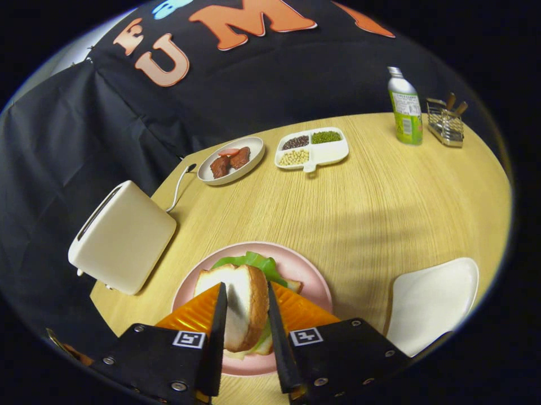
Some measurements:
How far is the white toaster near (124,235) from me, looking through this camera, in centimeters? 24.0
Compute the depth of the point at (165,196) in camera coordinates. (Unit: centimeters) 52.8
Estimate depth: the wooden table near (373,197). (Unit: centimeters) 24.9
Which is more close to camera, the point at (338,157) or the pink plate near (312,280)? pink plate near (312,280)
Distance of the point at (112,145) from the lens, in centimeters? 71.0
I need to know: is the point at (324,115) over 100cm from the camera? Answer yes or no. No.
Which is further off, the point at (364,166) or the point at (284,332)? point at (364,166)
